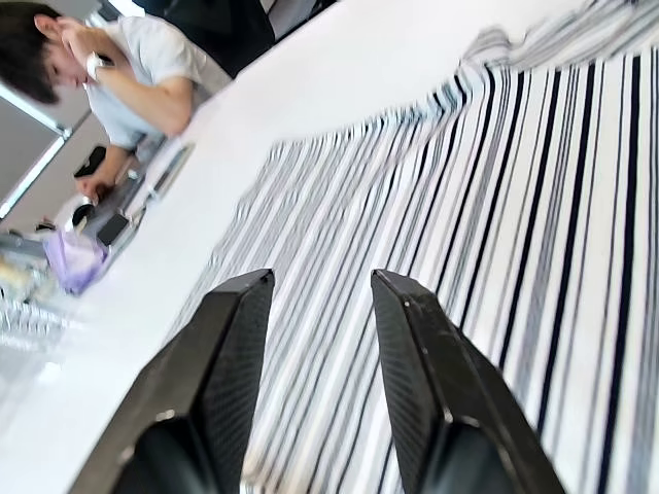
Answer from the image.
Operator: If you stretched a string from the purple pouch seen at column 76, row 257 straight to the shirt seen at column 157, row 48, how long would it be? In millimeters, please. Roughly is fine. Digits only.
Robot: 626
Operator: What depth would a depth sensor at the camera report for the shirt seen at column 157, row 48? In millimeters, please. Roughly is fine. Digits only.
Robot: 840
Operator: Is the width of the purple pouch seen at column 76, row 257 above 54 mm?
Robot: Yes.
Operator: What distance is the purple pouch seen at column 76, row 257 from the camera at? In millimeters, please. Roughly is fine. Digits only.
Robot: 581
